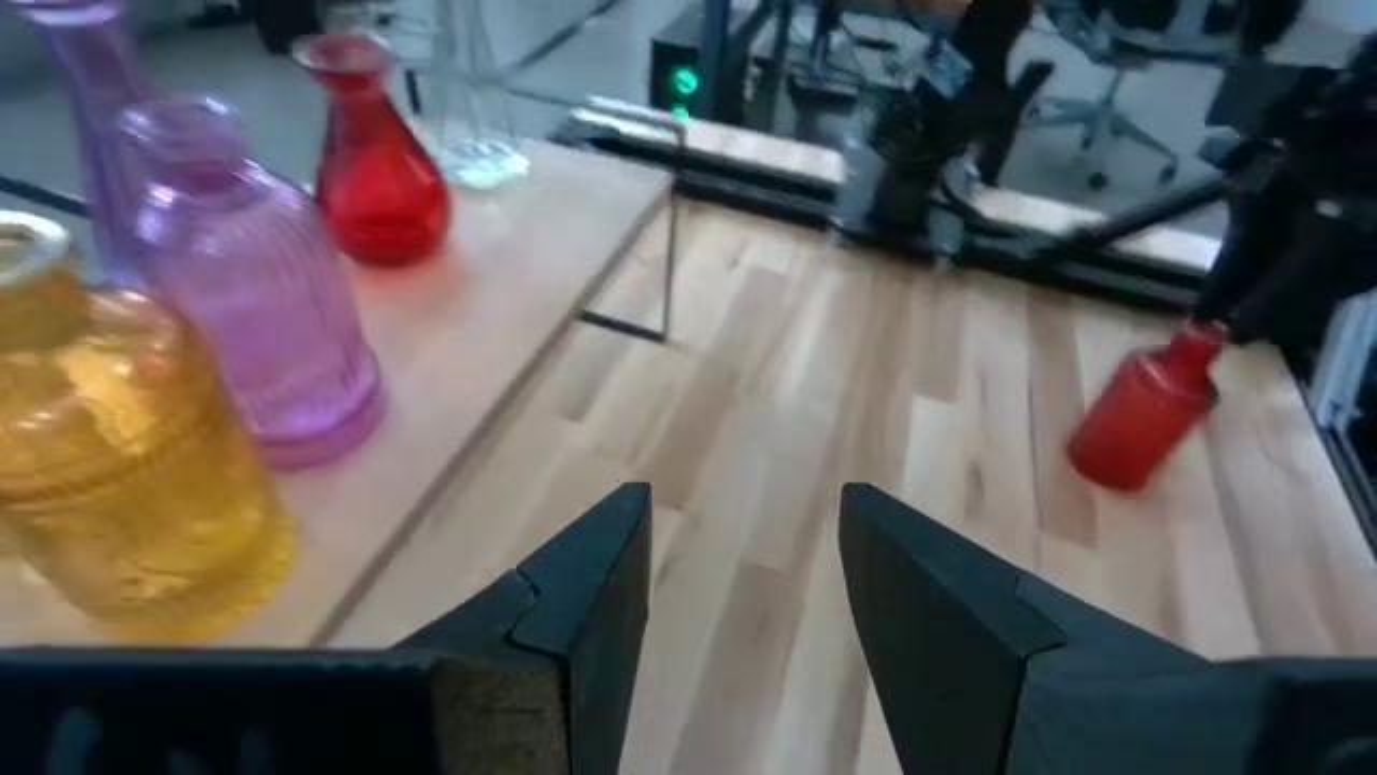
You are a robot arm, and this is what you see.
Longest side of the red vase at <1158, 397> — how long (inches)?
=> Best guess, 5.2 inches.
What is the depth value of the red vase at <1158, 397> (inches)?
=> I'd estimate 17.6 inches.
